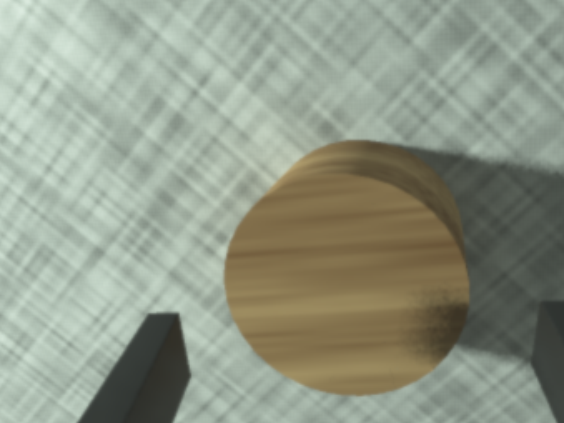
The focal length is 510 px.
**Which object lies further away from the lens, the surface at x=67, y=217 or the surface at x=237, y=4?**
surface at x=67, y=217

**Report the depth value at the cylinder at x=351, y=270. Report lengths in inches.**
4.3

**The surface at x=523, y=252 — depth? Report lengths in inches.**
5.0

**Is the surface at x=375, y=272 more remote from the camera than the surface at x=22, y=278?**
no

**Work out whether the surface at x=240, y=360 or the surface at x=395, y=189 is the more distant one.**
surface at x=240, y=360

